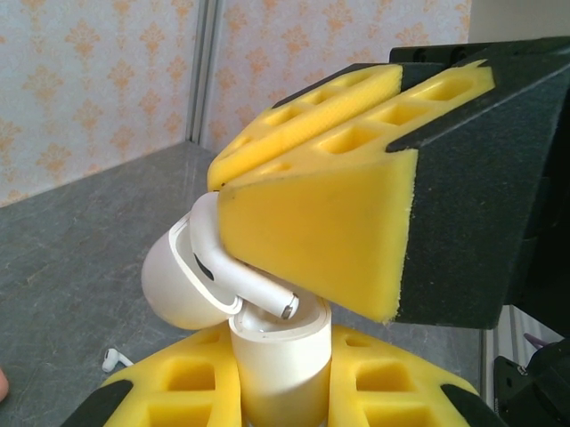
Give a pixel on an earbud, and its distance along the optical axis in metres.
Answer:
(240,275), 0.070 metres

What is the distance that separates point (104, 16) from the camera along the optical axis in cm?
55.2

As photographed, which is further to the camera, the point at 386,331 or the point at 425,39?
the point at 425,39

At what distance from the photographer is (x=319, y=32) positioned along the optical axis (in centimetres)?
64.9

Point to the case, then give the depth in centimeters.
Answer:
(280, 355), 6.1 centimeters

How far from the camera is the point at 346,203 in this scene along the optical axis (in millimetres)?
61

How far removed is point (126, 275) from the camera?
0.473 meters

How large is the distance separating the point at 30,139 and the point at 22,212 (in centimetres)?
11.5

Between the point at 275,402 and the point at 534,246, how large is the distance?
0.075 metres

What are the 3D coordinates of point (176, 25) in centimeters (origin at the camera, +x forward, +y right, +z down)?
(68.5, -20.5, -37.3)

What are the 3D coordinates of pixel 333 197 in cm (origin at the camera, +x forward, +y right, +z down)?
(6.1, 0.9, -0.3)

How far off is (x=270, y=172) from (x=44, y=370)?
403 mm

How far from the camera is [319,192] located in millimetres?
62

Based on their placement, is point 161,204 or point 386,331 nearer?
point 386,331

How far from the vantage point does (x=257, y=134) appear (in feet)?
0.301

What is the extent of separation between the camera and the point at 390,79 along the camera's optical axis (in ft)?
0.306

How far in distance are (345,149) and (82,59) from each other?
0.624m

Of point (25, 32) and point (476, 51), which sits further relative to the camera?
point (25, 32)

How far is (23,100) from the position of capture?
0.503 meters
